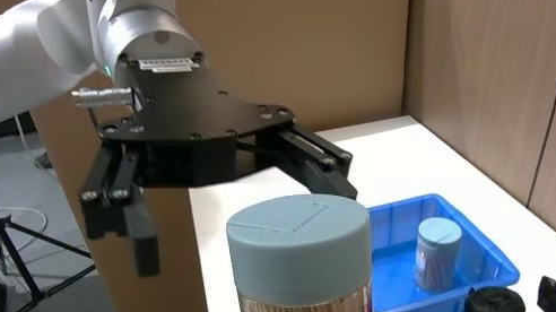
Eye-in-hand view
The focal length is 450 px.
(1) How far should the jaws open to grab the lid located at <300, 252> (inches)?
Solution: 1.7 inches.
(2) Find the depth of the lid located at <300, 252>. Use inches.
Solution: 5.1 inches.
